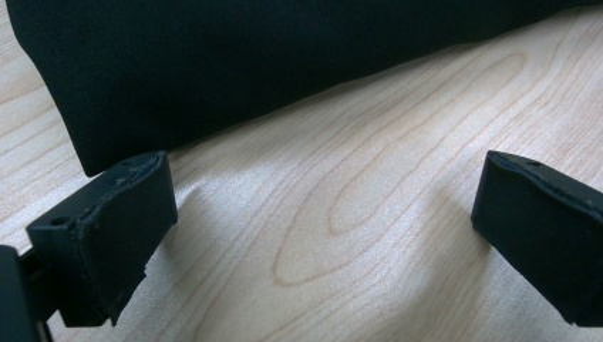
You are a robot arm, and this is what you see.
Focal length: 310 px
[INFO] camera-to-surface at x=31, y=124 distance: 10.8 centimeters
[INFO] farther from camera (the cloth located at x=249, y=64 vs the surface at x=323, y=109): the surface at x=323, y=109
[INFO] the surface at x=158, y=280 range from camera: 8.9 centimeters
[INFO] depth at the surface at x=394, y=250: 9.4 centimeters
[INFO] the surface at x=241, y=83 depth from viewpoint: 8.3 centimeters
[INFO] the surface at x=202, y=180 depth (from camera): 10.1 centimeters
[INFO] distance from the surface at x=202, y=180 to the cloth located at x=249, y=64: 4.1 centimeters
